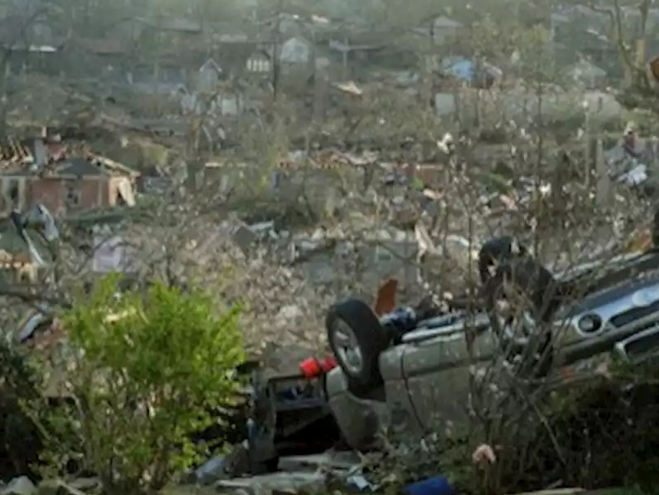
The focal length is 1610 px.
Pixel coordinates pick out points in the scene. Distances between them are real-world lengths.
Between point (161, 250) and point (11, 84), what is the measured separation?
4698 cm

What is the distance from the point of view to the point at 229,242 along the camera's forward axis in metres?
24.8

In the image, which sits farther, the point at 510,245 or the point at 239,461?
the point at 239,461

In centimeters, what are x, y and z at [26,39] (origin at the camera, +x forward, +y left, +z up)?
(7579, 1419, 976)

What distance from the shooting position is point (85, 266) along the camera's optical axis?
901 inches

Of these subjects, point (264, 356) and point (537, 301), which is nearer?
point (537, 301)

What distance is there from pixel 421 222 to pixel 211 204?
975 cm

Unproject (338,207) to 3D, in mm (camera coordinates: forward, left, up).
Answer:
(36585, -206, 896)

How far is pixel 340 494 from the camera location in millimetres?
12201

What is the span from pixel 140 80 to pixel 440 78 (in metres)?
40.0

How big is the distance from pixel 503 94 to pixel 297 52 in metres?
52.2

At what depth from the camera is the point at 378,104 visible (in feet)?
168

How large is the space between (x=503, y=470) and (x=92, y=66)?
225 feet

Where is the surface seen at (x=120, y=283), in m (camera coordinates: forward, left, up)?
(14.27, 1.85, -0.32)

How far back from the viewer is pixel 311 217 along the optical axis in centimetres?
3956

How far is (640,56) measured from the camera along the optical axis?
18.1 meters

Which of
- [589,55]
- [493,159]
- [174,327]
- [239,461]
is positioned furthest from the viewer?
[589,55]

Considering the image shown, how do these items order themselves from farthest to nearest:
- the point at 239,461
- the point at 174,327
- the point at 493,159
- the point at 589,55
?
1. the point at 589,55
2. the point at 493,159
3. the point at 239,461
4. the point at 174,327

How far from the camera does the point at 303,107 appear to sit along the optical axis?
6228 centimetres

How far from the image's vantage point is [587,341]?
475 inches

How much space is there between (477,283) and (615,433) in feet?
5.25

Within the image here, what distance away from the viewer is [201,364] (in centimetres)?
1132

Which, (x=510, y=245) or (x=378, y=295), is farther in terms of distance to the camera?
(x=378, y=295)
